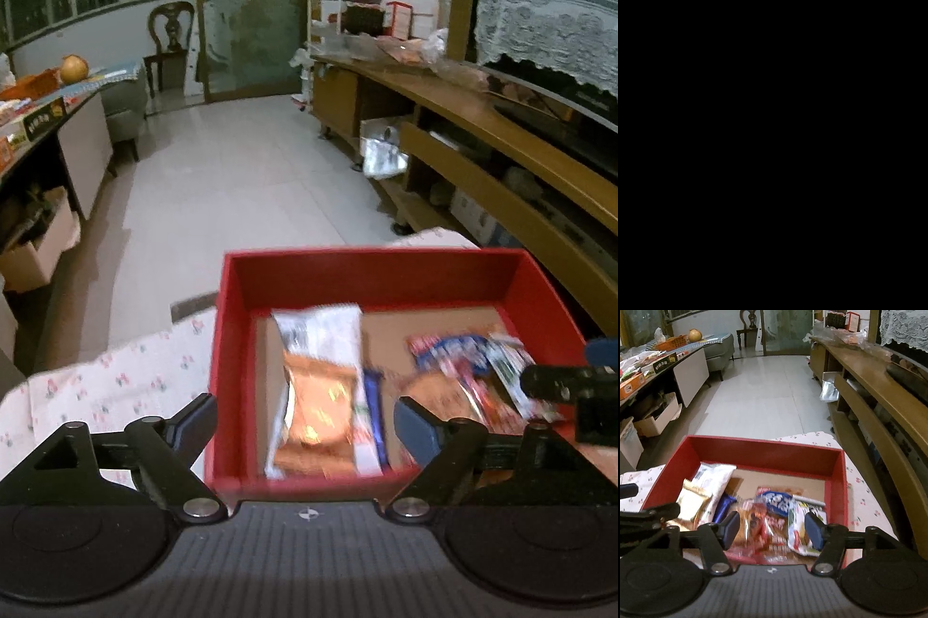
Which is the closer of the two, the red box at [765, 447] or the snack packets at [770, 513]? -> the snack packets
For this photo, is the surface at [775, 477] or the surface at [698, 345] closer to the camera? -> the surface at [775, 477]
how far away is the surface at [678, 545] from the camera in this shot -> 0.062 metres
